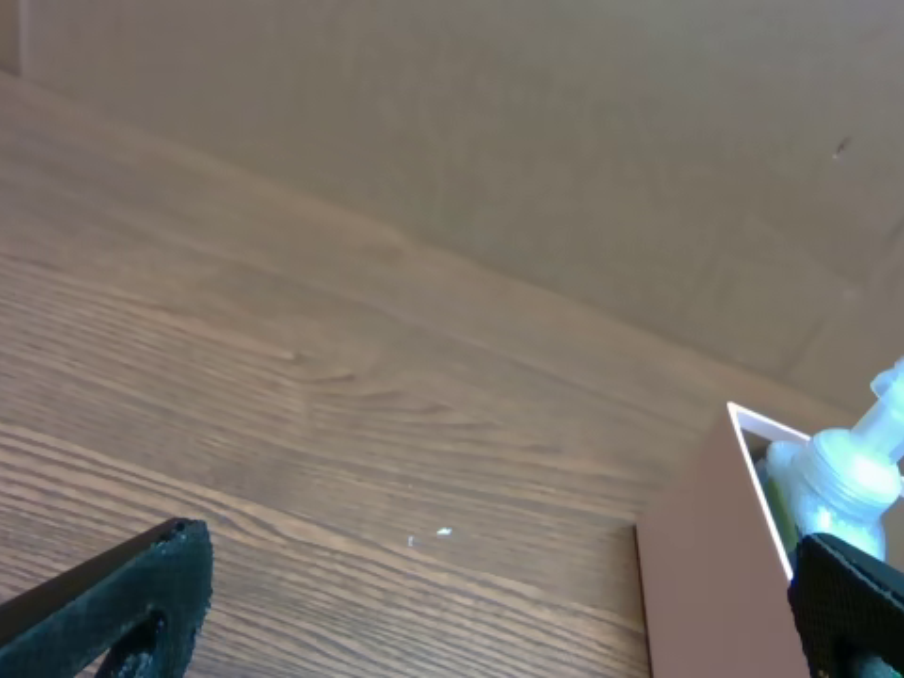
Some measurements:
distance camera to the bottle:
0.273 m
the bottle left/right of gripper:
right
